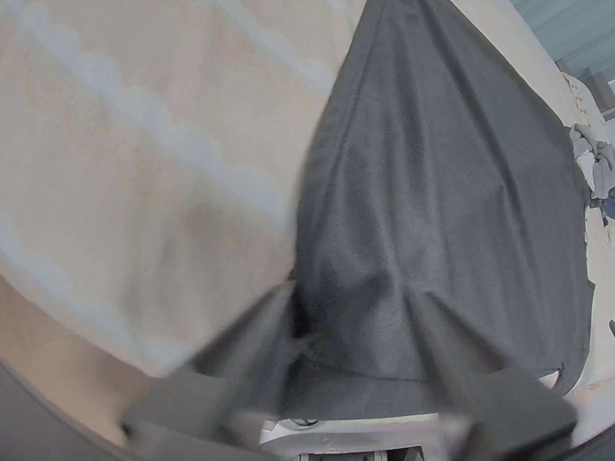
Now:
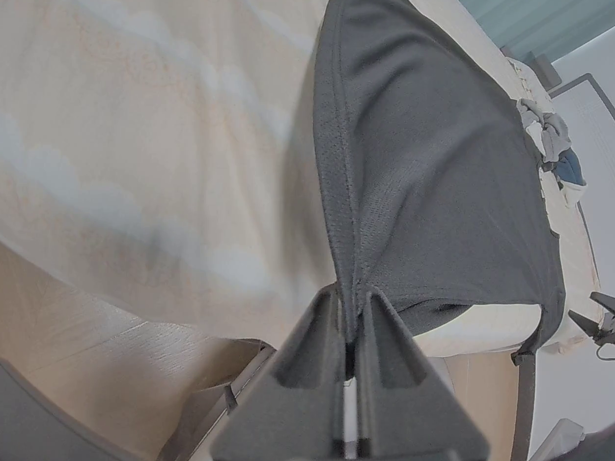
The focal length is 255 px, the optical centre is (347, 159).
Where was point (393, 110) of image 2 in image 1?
[420, 162]
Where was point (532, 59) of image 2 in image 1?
[588, 76]
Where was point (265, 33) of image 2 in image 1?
[256, 63]
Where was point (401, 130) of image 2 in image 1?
[426, 190]
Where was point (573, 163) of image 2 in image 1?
out of view
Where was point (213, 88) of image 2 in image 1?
[168, 150]
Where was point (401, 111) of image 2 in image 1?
[431, 162]
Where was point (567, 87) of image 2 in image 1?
out of view
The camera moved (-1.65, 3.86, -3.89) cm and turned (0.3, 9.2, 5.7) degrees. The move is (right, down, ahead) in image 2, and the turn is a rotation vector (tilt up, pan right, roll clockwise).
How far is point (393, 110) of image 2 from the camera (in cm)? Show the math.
Match in image 1: (420, 162)
Lens distortion: small
With the camera's turn undone = (420, 162) rotated by (-0.3, -9.2, -5.7) degrees = (377, 158)
Disparity in y = 158 − 110 = 48 px
Pixels from centre = 158 − 159 = -1 px
Depth = (focal length × move down − pixels from centre × move ahead) ÷ disparity = (255 × 3.86 − (-1) × (-3.89)) ÷ 48 = (984.3 − 3.89) ÷ 48 = 980.41 ÷ 48 = 20.4 cm
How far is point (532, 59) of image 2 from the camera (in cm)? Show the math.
Match in image 1: (588, 76)
Lens distortion: too large to triangulate
Estimated depth ≈ 167.7 cm
